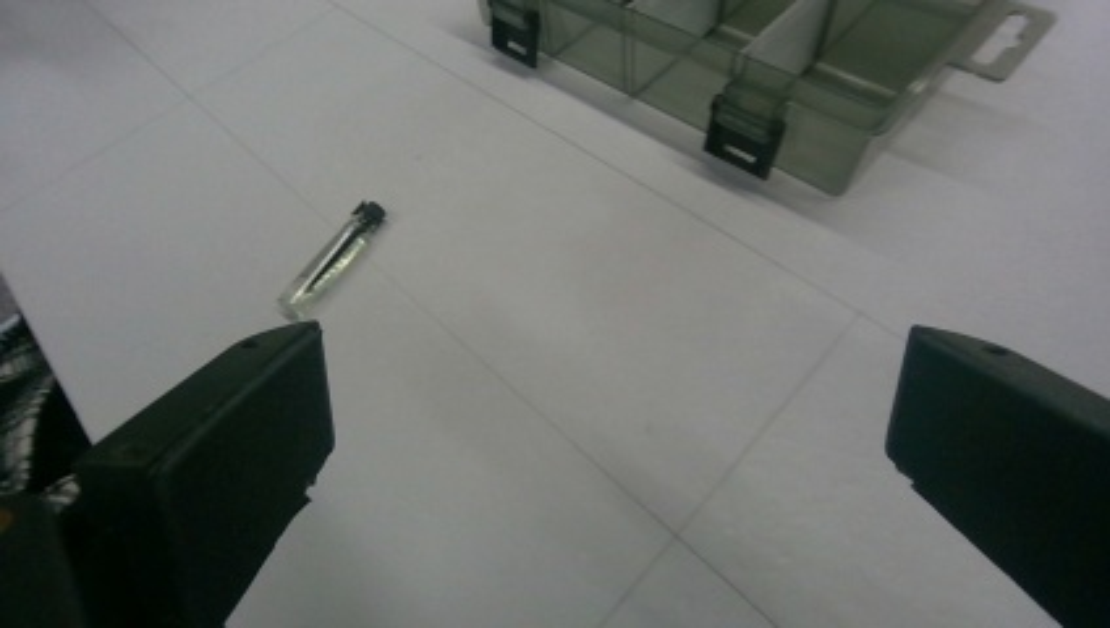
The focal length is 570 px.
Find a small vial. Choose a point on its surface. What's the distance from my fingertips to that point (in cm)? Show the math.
Where the fingertips would meet: at (598, 346), depth ≈ 11.2 cm
Small vial: at (320, 273), depth ≈ 21.1 cm
Forward = object depth - fingertip depth = 21.1 - 11.2 = 9.9 cm
Right of the fingertips ≈ -9.6 cm
Down from the fingertips ≈ -2.1 cm
Straight-line distance = sqrt(forward^2 + right^2 + down^2) = sqrt(9.9^2 + (-9.6)^2 + (-2.1)^2) = 13.9 cm
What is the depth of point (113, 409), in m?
0.196
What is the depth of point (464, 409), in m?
0.181
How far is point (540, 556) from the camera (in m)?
0.157
